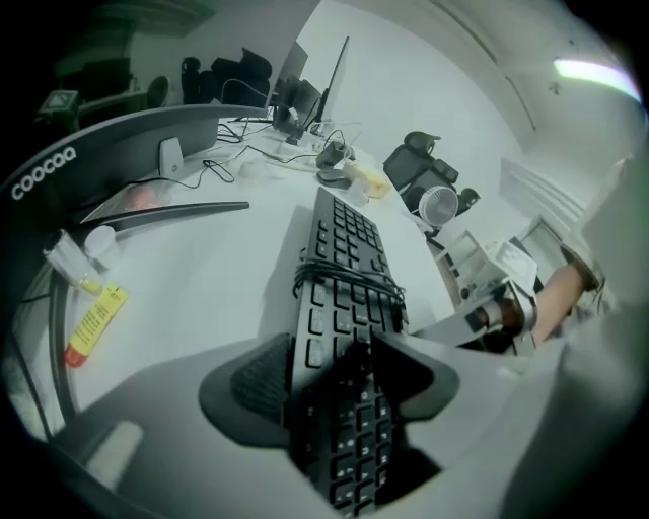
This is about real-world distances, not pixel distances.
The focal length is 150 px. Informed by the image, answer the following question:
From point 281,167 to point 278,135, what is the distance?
1.192ft

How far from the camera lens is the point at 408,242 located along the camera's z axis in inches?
13.30

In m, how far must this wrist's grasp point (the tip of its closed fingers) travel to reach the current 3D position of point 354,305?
0.022

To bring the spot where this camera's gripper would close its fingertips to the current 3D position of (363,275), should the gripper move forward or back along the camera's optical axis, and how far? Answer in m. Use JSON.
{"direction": "forward", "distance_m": 0.022}

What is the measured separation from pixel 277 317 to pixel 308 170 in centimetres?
36.0

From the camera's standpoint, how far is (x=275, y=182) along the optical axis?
0.258m

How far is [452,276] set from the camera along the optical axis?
7.497ft

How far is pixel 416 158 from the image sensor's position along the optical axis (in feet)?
2.697

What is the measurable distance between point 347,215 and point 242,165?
0.217 m

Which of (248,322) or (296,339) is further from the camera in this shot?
(248,322)

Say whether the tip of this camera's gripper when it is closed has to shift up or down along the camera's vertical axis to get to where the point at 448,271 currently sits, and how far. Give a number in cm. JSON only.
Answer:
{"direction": "down", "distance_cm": 16.2}

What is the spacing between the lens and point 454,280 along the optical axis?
221.8cm

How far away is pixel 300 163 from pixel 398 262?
1.150ft

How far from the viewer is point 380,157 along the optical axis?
1.833m

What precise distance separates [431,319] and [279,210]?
28.8 cm

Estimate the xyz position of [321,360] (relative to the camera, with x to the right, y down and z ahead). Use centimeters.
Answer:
(-0.4, 6.4, 8.6)

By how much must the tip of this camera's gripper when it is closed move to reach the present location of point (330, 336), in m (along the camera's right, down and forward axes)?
(-0.007, -0.001, -0.012)

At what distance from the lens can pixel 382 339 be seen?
80 millimetres

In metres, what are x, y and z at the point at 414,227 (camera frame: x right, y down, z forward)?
(0.268, -0.099, 0.437)

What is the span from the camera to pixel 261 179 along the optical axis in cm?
24.4

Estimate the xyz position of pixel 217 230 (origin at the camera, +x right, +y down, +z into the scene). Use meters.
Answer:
(-0.124, -0.032, 0.148)

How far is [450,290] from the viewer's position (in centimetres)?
193.5

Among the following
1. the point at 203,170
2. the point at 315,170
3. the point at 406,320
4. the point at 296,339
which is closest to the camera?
the point at 296,339

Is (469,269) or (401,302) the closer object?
(401,302)

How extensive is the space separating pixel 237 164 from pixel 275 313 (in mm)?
290

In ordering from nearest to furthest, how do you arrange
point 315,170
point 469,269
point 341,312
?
1. point 341,312
2. point 315,170
3. point 469,269
